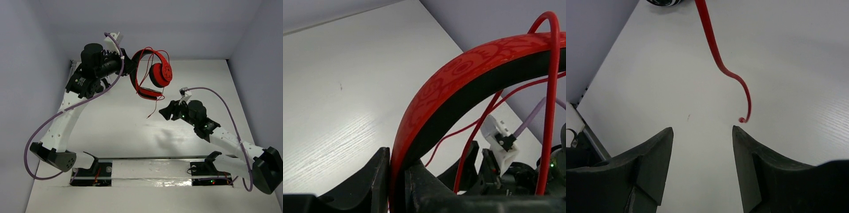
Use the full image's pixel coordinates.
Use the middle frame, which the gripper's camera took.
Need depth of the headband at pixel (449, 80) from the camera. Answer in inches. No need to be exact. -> 4
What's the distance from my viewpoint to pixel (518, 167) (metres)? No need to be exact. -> 0.40
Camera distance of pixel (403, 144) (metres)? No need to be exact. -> 0.10
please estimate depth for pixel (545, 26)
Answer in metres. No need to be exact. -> 0.70
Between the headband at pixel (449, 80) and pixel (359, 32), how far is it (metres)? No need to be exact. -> 0.68
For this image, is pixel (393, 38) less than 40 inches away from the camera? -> yes
